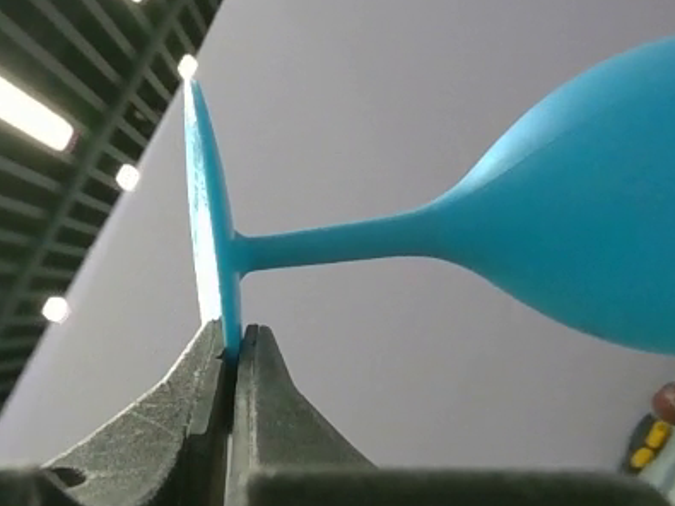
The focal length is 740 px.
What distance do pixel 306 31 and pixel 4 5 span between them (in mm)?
2167

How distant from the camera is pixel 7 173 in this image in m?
3.224

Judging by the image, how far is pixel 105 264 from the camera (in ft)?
3.197

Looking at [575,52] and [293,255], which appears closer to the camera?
[293,255]

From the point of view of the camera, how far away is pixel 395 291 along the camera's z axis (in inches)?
34.98

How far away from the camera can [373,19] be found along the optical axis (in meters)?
0.894

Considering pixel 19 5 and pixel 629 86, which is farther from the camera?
pixel 19 5

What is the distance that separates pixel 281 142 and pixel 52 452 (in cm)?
51.7

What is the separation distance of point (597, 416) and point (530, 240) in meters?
0.762

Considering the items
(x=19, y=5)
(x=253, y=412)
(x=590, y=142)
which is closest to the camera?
(x=253, y=412)

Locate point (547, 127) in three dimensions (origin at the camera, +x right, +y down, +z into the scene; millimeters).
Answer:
(45, -27, 163)

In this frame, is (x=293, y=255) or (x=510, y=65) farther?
(x=510, y=65)

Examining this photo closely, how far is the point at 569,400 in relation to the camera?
86.2 cm

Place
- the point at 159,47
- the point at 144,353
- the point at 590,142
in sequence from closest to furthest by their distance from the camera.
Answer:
the point at 590,142
the point at 144,353
the point at 159,47

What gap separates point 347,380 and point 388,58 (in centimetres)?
38.7

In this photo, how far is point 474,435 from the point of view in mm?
873

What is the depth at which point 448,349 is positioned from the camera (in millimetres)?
878

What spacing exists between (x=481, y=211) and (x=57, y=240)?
417.4 cm

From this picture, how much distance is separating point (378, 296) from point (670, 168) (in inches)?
29.26

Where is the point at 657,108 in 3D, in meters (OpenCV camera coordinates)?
(0.064, -0.029, 0.156)

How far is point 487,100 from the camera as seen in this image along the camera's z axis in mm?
876

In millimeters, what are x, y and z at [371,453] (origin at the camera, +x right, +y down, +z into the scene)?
(38, 237, 889)

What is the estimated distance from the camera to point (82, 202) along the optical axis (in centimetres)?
410.8
